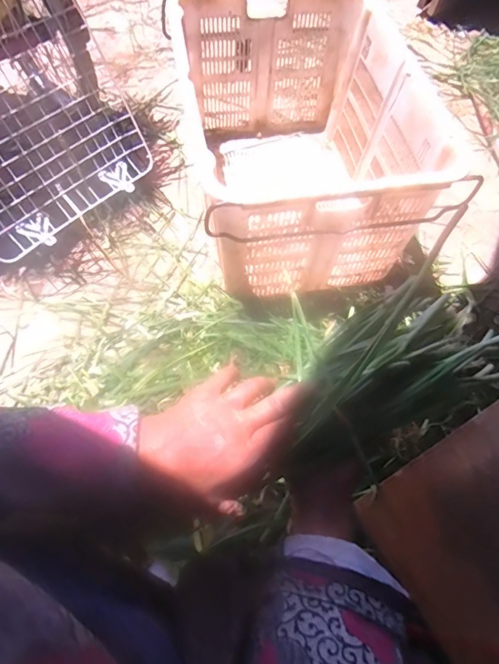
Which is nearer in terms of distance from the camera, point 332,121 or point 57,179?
point 57,179

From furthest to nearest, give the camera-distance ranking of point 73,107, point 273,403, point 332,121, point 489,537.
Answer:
point 332,121 > point 73,107 > point 489,537 > point 273,403

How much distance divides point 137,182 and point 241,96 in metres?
0.40

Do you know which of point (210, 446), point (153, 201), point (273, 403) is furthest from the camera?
point (153, 201)

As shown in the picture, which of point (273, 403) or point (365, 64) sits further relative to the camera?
point (365, 64)

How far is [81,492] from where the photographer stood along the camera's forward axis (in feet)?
1.01

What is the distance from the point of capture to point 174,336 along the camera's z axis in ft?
3.10

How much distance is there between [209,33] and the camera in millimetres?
1112

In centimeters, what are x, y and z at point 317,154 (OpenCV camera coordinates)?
(19.9, -52.0, 130.0)

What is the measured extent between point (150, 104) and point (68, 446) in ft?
4.45

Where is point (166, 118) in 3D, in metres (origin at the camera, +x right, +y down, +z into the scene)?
(-0.258, -0.663, 1.375)

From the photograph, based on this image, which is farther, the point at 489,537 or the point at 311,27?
the point at 311,27

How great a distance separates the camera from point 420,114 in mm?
879

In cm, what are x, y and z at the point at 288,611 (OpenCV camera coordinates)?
(2.8, 20.5, 32.4)

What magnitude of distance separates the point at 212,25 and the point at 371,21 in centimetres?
38.4

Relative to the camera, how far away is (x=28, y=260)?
1.08 metres

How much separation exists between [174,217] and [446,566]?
0.98 m

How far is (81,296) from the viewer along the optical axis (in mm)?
1033

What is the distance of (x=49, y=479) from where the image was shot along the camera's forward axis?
0.30 m

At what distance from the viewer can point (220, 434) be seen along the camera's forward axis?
35.3 cm

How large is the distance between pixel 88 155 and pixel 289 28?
62.4 centimetres

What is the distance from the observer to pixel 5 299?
102.2 cm

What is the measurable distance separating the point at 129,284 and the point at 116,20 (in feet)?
3.80
